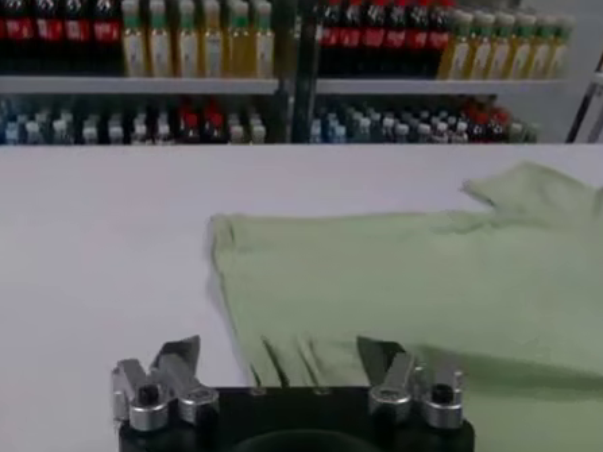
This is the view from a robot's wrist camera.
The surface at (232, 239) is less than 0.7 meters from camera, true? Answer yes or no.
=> Yes.
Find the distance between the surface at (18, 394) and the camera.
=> About 264 millimeters.
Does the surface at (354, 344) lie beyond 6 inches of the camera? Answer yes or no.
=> Yes.
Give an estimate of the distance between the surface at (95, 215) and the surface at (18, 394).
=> My estimate is 224 millimeters.
